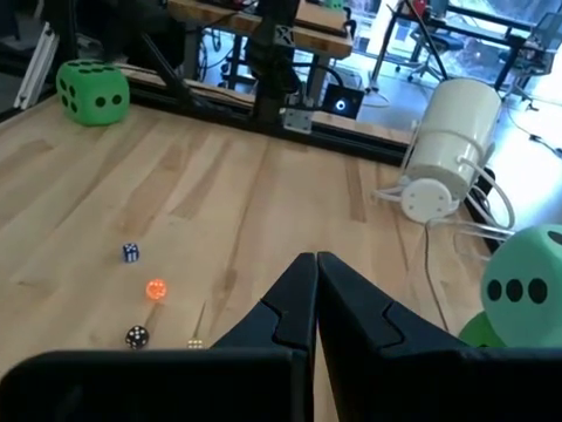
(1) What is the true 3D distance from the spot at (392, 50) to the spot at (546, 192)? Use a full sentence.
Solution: A string stretched from the spot at (392, 50) to the spot at (546, 192) would measure 205.4 centimeters.
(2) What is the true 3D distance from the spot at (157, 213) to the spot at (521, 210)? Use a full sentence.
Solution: A string stretched from the spot at (157, 213) to the spot at (521, 210) would measure 274.8 centimeters.
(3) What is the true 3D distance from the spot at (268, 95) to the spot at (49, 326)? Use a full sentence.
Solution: A string stretched from the spot at (268, 95) to the spot at (49, 326) would measure 49.4 centimeters.
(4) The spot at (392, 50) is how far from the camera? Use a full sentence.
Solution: From where the picture was taken, the spot at (392, 50) is about 392.5 centimeters away.
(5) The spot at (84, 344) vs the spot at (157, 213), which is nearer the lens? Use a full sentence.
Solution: Measured from the camera, the closer of the spot at (84, 344) and the spot at (157, 213) is the spot at (84, 344).
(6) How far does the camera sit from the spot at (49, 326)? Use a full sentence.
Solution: From where the picture was taken, the spot at (49, 326) is about 31.4 centimeters away.
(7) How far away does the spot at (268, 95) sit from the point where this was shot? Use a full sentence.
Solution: Seen from the camera, the spot at (268, 95) lies at a depth of 67.1 centimeters.
